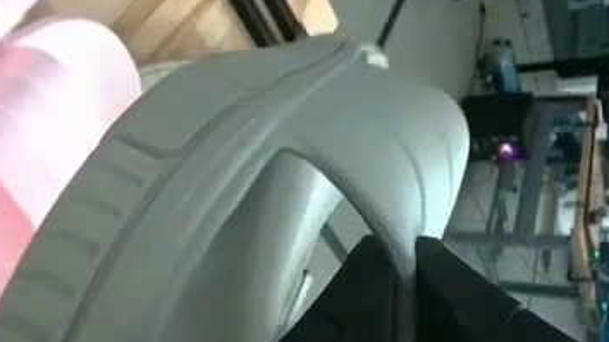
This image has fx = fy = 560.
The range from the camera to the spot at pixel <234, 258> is 0.13 m.
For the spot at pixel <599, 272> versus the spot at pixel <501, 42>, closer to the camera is the spot at pixel <599, 272>.
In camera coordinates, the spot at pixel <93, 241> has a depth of 0.09 m.
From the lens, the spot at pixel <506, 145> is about 3.48 m away.
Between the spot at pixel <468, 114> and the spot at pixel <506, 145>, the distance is 0.35 m.
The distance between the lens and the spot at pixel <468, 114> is 3.68 m.
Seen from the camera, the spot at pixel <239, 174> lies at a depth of 0.10 m.
